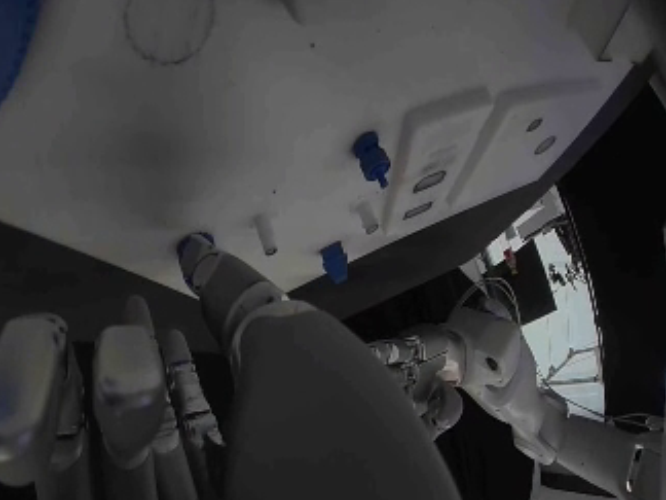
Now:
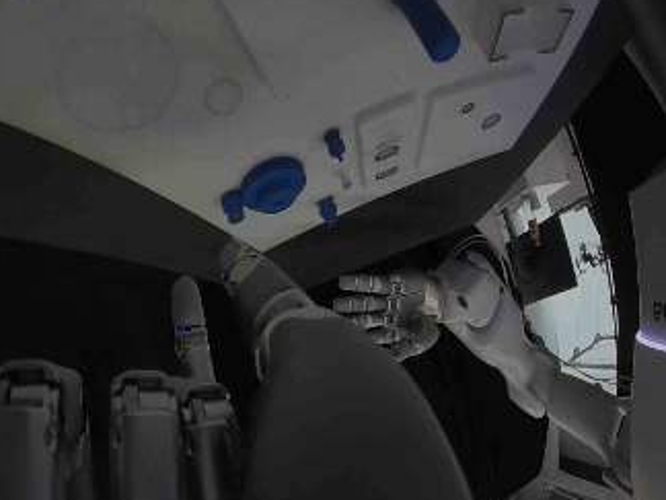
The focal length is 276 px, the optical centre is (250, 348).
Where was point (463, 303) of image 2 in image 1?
[492, 366]
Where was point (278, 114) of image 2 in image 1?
[289, 84]
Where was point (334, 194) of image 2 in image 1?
[344, 238]
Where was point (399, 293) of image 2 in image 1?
[418, 358]
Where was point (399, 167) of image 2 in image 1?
[434, 202]
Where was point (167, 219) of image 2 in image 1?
[97, 279]
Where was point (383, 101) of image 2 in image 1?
[449, 96]
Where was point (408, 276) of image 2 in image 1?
[427, 337]
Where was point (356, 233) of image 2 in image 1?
[355, 283]
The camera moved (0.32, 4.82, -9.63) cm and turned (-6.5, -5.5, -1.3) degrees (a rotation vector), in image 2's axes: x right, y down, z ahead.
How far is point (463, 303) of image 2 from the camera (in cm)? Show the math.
In image 1: (492, 366)
Lens distortion: too large to triangulate
Estimated depth ≈ 33.2 cm
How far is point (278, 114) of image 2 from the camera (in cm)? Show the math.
In image 1: (289, 84)
Lens distortion: too large to triangulate
Estimated depth ≈ 16.6 cm
